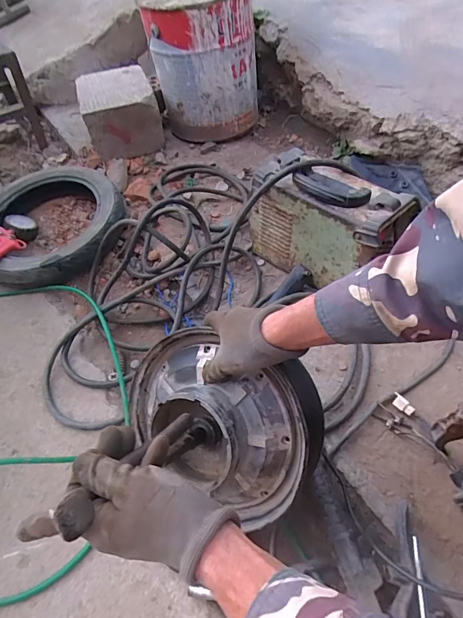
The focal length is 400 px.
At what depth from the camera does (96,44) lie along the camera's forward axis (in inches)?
50.00

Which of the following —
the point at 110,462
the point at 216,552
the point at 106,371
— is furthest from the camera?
the point at 106,371

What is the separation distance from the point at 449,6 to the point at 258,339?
3.442 ft

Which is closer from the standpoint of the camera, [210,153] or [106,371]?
[106,371]

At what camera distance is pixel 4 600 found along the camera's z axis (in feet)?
1.721

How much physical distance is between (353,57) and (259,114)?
0.295m

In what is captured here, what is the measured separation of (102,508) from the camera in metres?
0.318

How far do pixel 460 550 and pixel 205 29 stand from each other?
1.079m

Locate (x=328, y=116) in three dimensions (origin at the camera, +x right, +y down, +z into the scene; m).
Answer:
(0.243, -0.481, 1.003)

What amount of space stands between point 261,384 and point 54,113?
1222mm

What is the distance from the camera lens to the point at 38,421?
0.677 m

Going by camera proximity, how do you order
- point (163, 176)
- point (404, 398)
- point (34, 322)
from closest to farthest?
point (404, 398) < point (34, 322) < point (163, 176)

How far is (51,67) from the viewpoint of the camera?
4.107 feet

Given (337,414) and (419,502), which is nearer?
(419,502)

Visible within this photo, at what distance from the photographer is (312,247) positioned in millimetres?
743

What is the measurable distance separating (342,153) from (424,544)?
34.58 inches

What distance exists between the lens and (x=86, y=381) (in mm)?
704

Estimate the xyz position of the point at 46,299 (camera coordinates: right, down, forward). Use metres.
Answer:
(-0.388, -0.020, 0.844)

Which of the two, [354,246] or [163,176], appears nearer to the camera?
[354,246]

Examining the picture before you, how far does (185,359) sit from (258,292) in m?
0.334

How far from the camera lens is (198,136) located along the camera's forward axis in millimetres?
1132

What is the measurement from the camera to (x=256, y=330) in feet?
1.334

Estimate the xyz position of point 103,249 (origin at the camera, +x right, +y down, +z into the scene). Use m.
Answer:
(-0.271, -0.125, 0.851)
